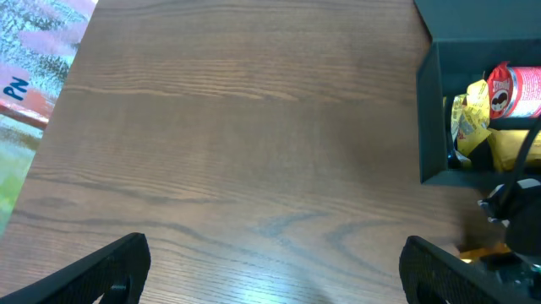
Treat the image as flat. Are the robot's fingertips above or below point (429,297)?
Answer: above
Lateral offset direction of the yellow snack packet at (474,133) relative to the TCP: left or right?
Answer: right
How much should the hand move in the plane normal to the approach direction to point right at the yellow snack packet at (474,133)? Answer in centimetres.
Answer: right 26.8, then down 6.5
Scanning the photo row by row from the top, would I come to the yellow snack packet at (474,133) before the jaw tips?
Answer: yes
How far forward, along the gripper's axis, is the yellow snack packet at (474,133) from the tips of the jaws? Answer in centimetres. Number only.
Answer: 26.4
